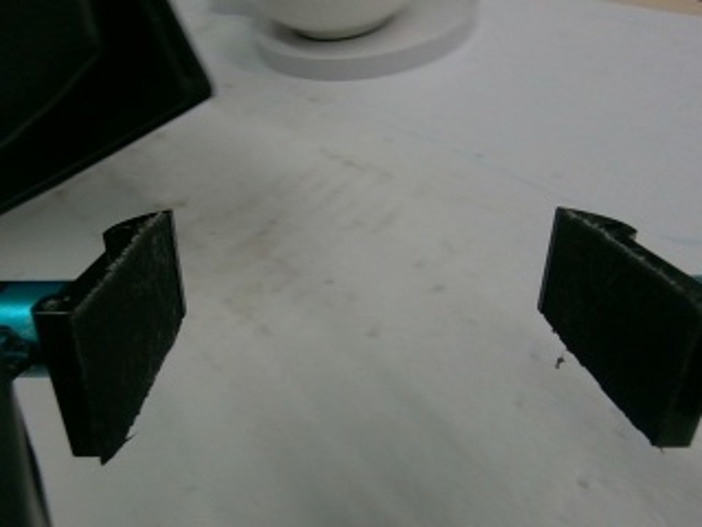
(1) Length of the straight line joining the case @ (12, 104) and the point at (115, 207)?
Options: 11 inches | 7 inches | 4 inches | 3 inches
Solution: 4 inches
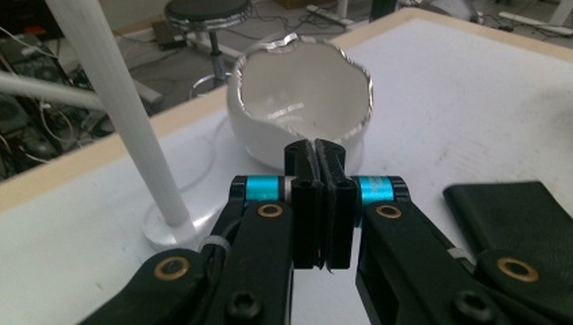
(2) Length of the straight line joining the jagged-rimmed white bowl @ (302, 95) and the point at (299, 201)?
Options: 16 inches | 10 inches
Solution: 10 inches
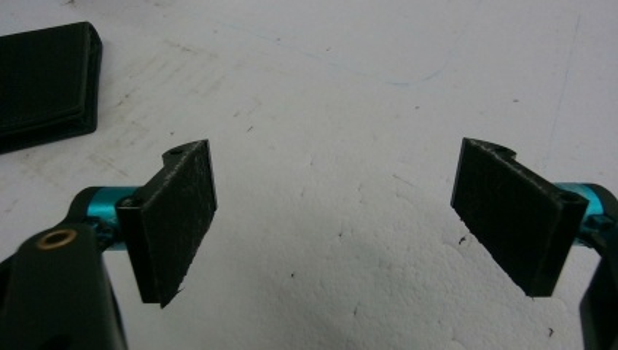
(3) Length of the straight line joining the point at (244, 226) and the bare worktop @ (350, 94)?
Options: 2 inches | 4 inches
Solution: 4 inches
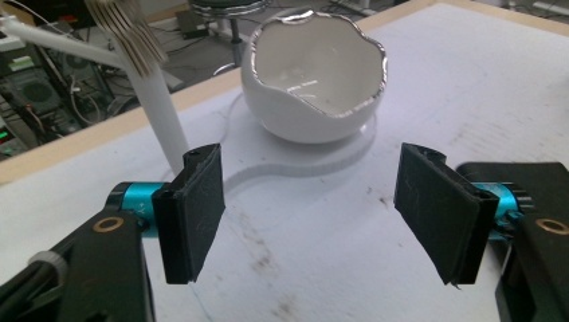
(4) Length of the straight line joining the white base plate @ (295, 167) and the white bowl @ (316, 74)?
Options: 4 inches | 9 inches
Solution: 4 inches
